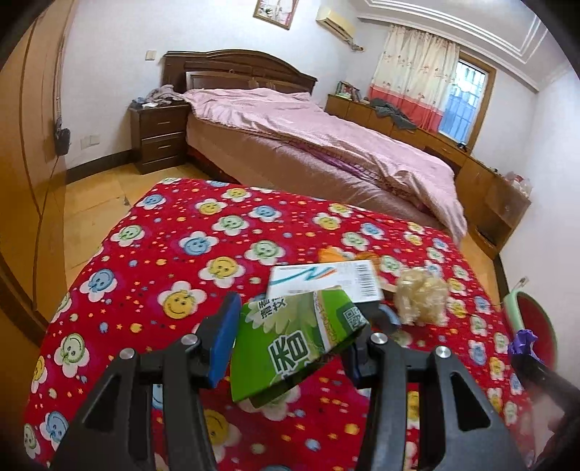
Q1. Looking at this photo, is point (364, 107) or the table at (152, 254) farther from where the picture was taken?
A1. Point (364, 107) lies farther out.

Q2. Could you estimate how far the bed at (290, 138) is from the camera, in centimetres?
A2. About 100.1 cm.

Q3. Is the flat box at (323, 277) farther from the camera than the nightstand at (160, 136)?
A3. no

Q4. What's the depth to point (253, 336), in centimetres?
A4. 9.3 cm, roughly.

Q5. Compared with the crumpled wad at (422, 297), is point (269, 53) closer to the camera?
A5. no

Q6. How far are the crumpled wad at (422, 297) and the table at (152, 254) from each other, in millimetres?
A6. Approximately 261 mm.

